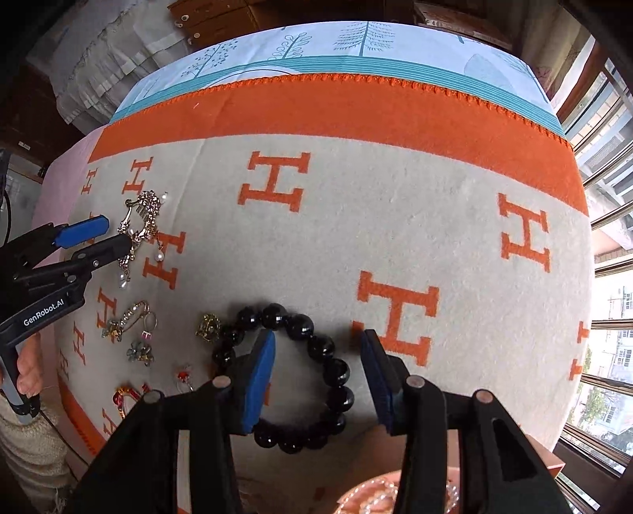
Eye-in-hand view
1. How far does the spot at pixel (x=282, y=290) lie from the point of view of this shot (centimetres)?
14.1 centimetres
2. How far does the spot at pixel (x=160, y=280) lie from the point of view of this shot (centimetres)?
16.2 centimetres
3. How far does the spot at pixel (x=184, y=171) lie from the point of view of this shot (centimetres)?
17.3 centimetres
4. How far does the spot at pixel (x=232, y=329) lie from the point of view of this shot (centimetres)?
13.3 centimetres
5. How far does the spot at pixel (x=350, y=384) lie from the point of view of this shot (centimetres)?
12.6 centimetres
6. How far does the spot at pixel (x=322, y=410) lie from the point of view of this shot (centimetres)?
12.7 centimetres
